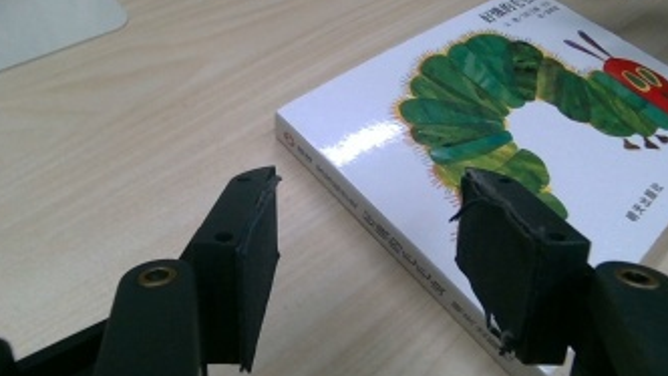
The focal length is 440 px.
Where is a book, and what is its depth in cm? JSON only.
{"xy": [516, 95], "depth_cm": 19.2}
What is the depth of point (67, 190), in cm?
16.4
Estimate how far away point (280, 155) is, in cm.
18.2
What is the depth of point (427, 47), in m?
0.205
